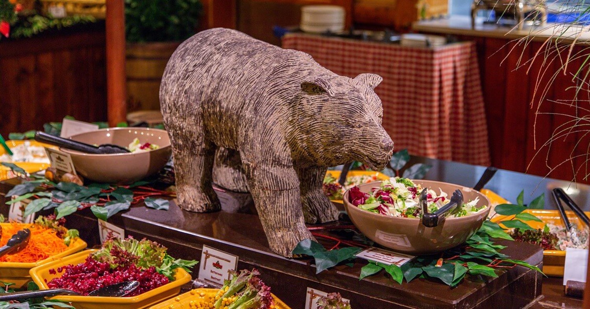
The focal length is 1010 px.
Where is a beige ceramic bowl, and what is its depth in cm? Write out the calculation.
Position in the image: (415, 228)
Edges: (354, 225), (484, 219)
Size in pixels = sqrt((484 - 354)**2 + (225 - 219)**2) = 130 px
Real size ~ 28.8 cm
Depth = focal length * real size / size in pixels = 1010 * 28.8 / 130 = 223.8 cm
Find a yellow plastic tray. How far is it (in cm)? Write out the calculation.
Position in the image: (357, 173)
Edges: (326, 174), (389, 176)
Size in pixels = sqrt((389 - 326)**2 + (176 - 174)**2) = 63 px
Real size ~ 19.0 cm
Depth = focal length * real size / size in pixels = 1010 * 19.0 / 63 = 304.6 cm
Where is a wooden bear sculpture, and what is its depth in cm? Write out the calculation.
Position in the image: (268, 127)
Edges: (161, 79), (383, 166)
Size in pixels = sqrt((383 - 161)**2 + (166 - 79)**2) = 238 px
Real size ~ 55.9 cm
Depth = focal length * real size / size in pixels = 1010 * 55.9 / 238 = 237.2 cm
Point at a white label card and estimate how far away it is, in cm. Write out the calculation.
Position in the image: (385, 256)
Edges: (356, 253), (415, 257)
Size in pixels = sqrt((415 - 356)**2 + (257 - 253)**2) = 59 px
Real size ~ 13.3 cm
Depth = focal length * real size / size in pixels = 1010 * 13.3 / 59 = 227.7 cm
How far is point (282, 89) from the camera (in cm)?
234.1
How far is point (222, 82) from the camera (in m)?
2.46
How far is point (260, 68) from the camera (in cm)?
240.8
